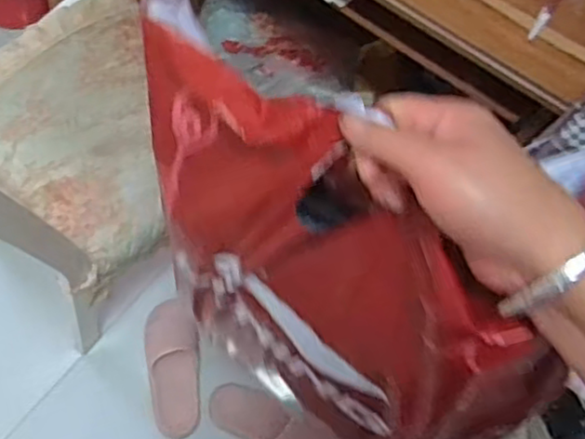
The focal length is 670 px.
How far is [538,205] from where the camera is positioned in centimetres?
32.7

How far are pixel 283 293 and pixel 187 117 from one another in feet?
0.49

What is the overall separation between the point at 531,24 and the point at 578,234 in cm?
54.4

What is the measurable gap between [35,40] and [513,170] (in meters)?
0.92

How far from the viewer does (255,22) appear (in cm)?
123.9

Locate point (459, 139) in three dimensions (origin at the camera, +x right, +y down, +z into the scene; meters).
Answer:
(0.080, -0.041, 0.346)

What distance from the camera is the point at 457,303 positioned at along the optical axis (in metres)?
0.38

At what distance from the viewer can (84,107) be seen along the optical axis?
100.2 cm

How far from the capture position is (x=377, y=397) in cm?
51.1

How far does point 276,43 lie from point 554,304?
0.98 metres

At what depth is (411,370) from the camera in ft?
1.53

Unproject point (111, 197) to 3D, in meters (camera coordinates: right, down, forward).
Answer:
(-0.269, -0.033, 0.953)

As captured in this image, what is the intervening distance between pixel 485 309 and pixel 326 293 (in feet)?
0.42

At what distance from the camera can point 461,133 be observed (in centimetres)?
34.7

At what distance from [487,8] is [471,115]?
48.9cm

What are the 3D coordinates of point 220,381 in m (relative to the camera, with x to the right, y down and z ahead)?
(-0.137, 0.288, 1.237)

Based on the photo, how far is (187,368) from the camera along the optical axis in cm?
122.8

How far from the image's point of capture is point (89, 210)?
3.074 ft
